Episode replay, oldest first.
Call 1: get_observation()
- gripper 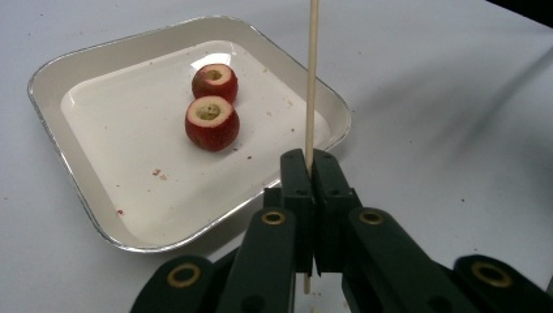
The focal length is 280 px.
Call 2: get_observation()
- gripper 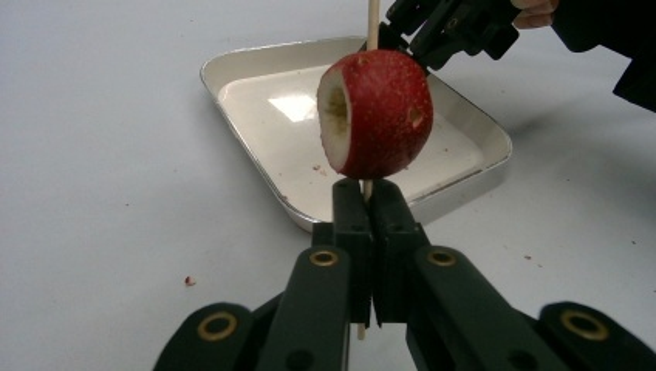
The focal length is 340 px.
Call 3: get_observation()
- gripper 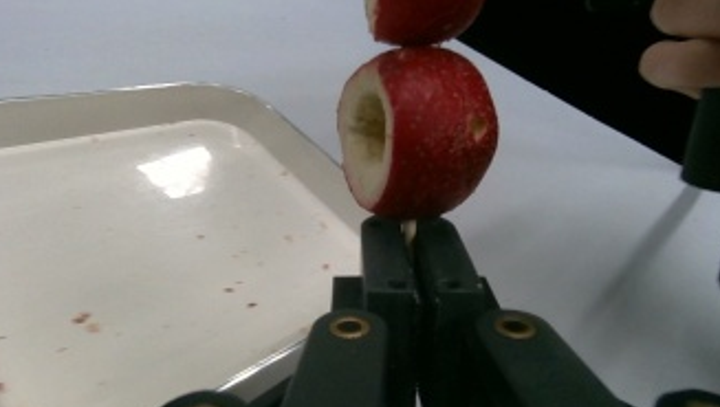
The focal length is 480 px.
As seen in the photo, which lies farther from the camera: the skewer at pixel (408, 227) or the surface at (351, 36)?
the surface at (351, 36)
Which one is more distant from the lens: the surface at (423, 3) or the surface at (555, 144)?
the surface at (555, 144)
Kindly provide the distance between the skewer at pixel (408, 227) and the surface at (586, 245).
about 203 mm
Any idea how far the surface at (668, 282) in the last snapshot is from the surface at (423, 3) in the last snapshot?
about 249 mm
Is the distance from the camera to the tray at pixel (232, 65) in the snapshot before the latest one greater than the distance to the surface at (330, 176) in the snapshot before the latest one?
yes
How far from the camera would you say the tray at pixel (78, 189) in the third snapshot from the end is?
about 124 mm
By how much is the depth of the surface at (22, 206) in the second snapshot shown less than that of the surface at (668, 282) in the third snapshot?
119 mm
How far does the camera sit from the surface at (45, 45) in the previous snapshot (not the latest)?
about 219 mm
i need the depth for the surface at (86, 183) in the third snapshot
about 185 mm
